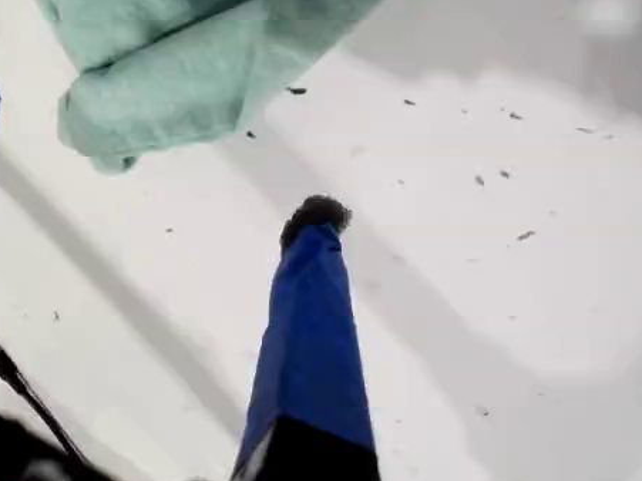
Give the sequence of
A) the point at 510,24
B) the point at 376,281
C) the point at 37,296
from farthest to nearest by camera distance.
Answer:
the point at 37,296
the point at 376,281
the point at 510,24

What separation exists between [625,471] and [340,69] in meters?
0.183

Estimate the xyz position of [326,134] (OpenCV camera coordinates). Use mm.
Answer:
(2, -37, 246)

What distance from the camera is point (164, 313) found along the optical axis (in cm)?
35.9

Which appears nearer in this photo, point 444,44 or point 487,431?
point 444,44

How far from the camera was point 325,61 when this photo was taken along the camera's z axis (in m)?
0.230

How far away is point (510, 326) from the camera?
0.832 feet

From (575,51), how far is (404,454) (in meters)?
0.200

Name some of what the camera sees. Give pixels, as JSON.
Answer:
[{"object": "tshirt", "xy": [191, 30]}]

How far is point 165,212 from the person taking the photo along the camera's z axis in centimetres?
31.6

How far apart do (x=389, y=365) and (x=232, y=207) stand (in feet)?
0.307

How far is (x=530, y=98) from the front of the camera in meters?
0.206

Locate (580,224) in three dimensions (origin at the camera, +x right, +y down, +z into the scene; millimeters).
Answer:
(79, -5, 220)

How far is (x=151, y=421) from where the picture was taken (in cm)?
42.7

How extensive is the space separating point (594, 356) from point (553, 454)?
57 millimetres

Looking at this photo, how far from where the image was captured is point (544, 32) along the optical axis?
195 mm

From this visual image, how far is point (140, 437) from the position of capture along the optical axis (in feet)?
1.464

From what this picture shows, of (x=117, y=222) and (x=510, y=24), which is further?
(x=117, y=222)
